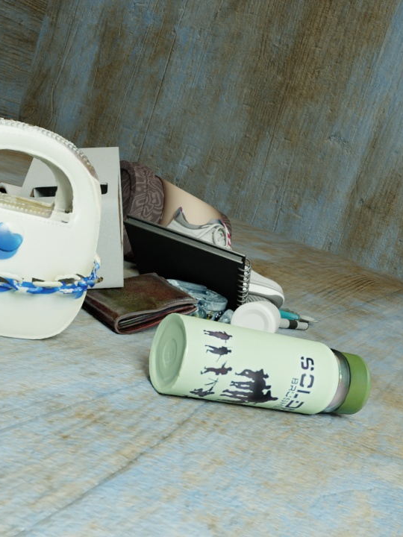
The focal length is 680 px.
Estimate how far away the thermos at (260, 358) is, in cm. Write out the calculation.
Edge pixels: (149, 350), (370, 388)
Actual size parallel to the image plane ≈ 22.6 cm
Size in the image = √((370 - 149)² + (388 - 350)²) = 224 px
Distance from the camera = focal length × actual size / size in the image = 680 × 22.6 / 224 = 68.6 cm
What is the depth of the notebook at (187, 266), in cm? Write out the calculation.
Edge pixels: (126, 234), (249, 284)
Actual size parallel to the image plane ≈ 18.5 cm
Size in the image = √((249 - 126)² + (284 - 234)²) = 133 px
Distance from the camera = focal length × actual size / size in the image = 680 × 18.5 / 133 = 94.6 cm
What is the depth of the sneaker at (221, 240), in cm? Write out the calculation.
Edge pixels: (176, 209), (284, 298)
Actual size parallel to the image plane ≈ 22.0 cm
Size in the image = √((284 - 176)² + (298 - 209)²) = 140 px
Distance from the camera = focal length × actual size / size in the image = 680 × 22.0 / 140 = 106.9 cm
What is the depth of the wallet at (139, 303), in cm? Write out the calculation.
Edge pixels: (82, 307), (196, 301)
Actual size parallel to the image plane ≈ 13.8 cm
Size in the image = √((196 - 82)² + (307 - 301)²) = 114 px
Distance from the camera = focal length × actual size / size in the image = 680 × 13.8 / 114 = 82.3 cm
